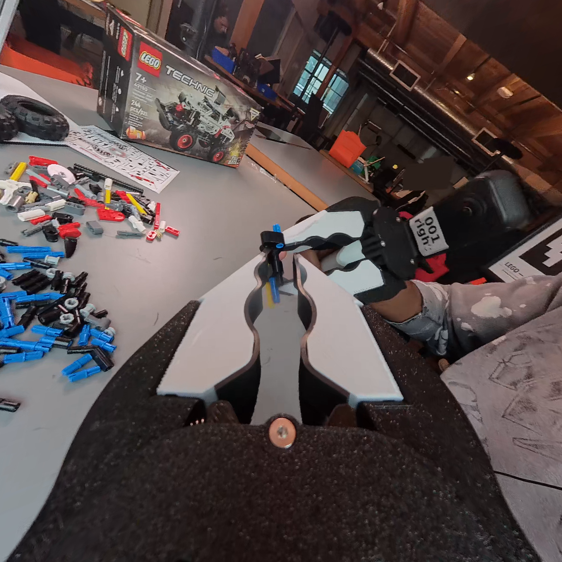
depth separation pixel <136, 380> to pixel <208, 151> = 43.0 centimeters
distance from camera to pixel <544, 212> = 477.7 centimeters
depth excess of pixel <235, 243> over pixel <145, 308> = 14.8 centimeters
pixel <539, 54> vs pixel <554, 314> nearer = pixel <554, 314>
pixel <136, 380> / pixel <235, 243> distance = 30.4 centimeters
